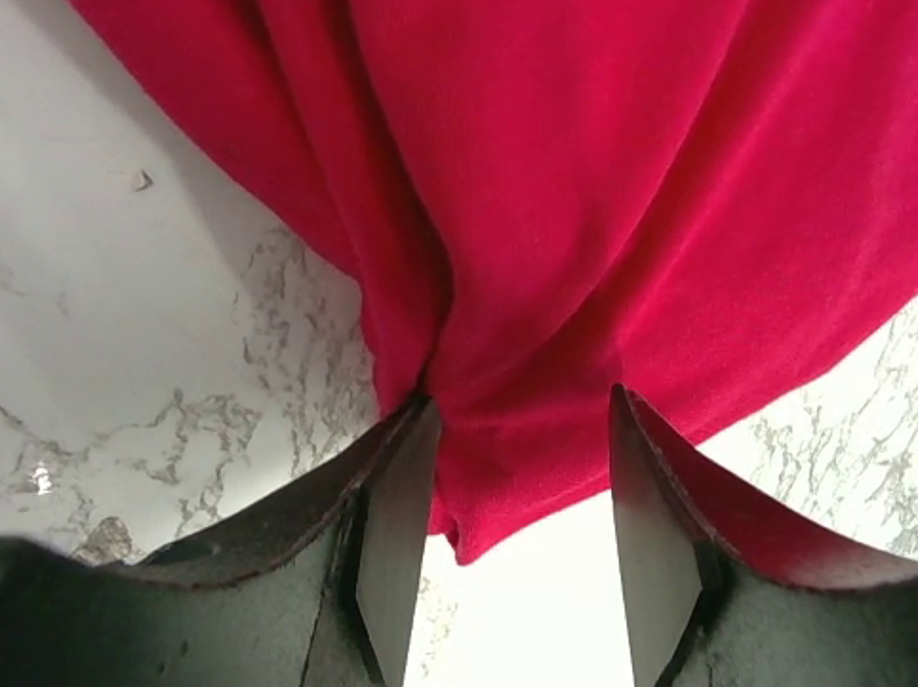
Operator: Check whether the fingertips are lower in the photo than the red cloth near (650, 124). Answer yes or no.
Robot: yes
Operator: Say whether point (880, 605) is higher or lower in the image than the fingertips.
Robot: lower
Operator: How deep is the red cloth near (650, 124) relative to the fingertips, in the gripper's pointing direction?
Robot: approximately 41mm
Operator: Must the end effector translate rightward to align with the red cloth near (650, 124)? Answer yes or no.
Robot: yes
